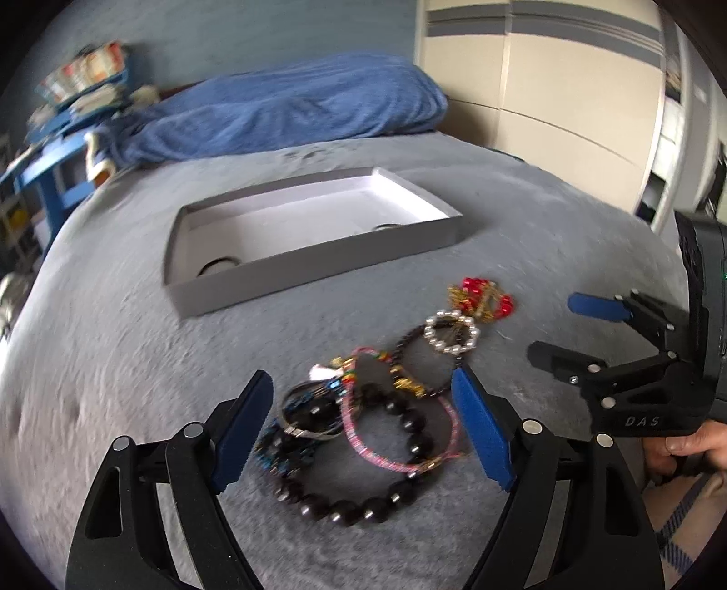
camera-to-surface at (398,386) minus camera-to-surface at (363,469)? Answer: 35 millimetres
Pick the farther one: the surface at (347,481) or the surface at (598,334). Answer: The surface at (598,334)
Give me the range from the camera to the surface at (153,323). Answer: 195 millimetres
Less than 300 millimetres from the camera: is that where the surface at (267,348) is? Answer yes or no. Answer: Yes
